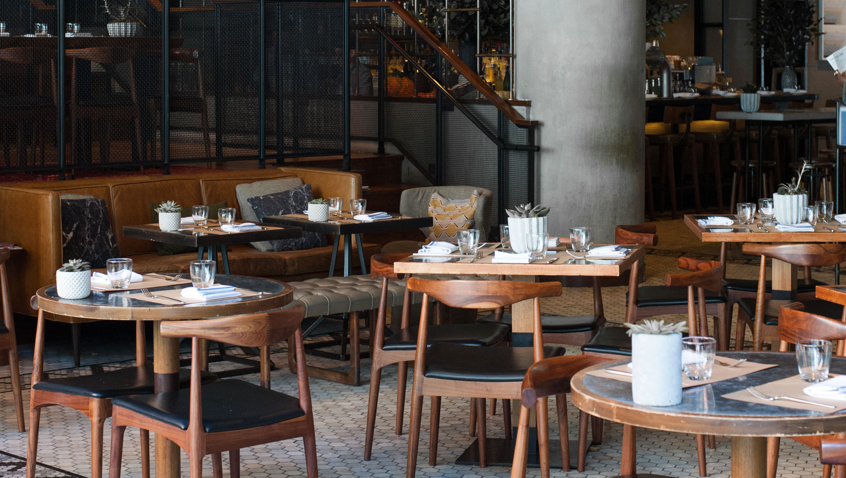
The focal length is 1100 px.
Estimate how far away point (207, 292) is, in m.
3.562
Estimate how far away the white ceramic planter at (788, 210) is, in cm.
521.9
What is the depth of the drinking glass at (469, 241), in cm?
435.5
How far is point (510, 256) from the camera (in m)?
4.160
